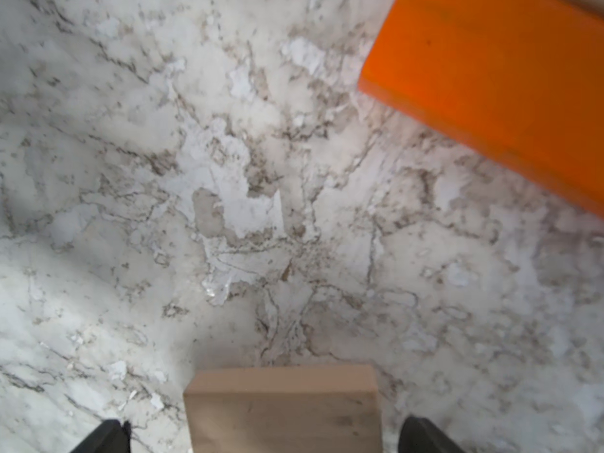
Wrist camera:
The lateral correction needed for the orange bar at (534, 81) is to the right.
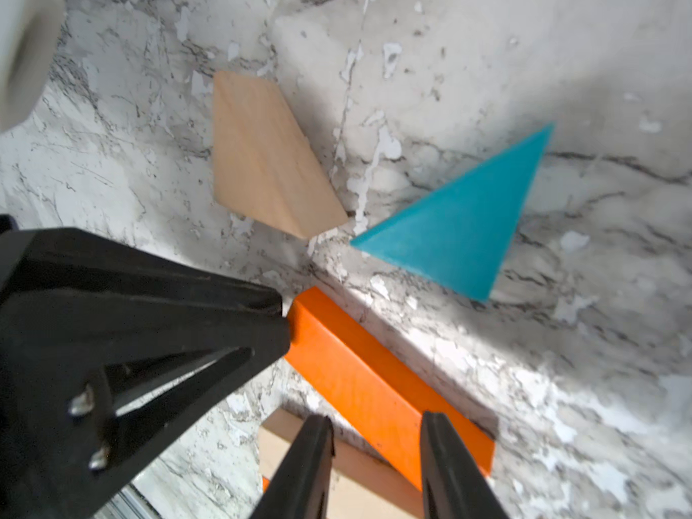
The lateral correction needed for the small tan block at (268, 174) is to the left.
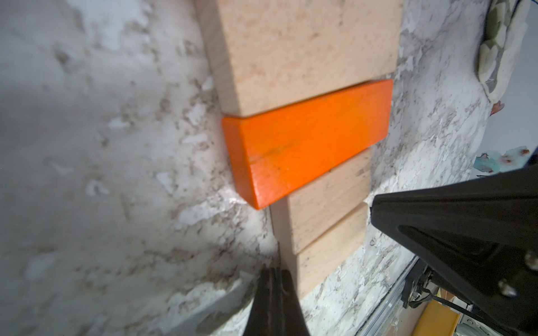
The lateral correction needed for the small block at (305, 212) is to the right.
